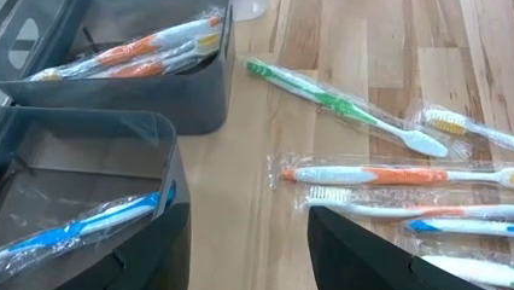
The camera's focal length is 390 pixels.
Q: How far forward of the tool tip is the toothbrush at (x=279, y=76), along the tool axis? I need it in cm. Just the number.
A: 28.0
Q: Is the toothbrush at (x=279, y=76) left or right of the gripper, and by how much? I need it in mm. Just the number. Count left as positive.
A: -44
